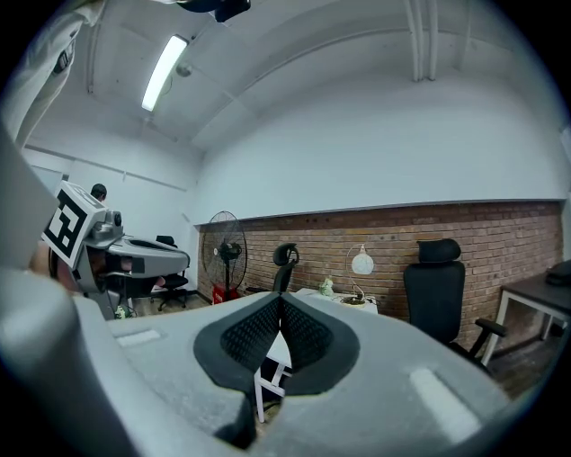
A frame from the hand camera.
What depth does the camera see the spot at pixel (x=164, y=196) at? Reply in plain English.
I'd estimate 79.3 in.

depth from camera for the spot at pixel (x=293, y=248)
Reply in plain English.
It's roughly 41.5 in from the lens.

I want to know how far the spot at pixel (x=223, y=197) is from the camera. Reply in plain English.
Its depth is about 75.4 in.

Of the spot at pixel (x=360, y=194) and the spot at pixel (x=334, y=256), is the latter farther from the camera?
Yes.

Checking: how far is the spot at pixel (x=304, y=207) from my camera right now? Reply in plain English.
Somewhere near 46.9 in.

